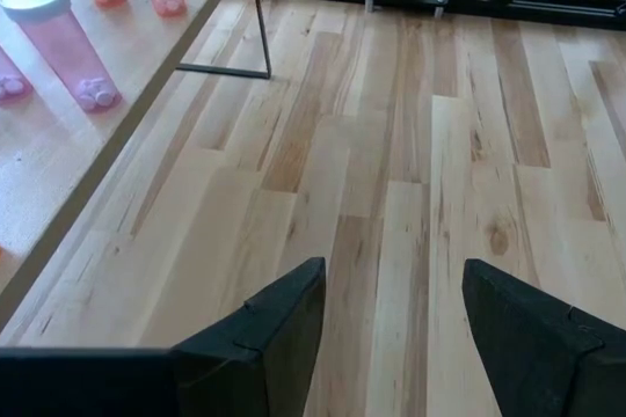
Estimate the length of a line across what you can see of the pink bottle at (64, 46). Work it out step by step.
Physical size ≈ 2.4 cm
Endpoints: (47, 60), (83, 31)
Apparent size = sqrt((83 - 47)^2 + (60 - 31)^2) = 46 px
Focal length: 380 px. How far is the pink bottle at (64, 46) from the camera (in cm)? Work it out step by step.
Distance from the camera = focal length * physical size / apparent size = 380 * 2.4 / 46 = 19.8 cm
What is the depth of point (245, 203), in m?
0.366
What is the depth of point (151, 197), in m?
0.364
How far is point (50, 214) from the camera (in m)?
0.180
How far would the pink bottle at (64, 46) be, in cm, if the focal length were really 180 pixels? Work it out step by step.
Distance from the camera = focal length * physical size / apparent size = 180 * 2.4 / 46 = 9.4 cm
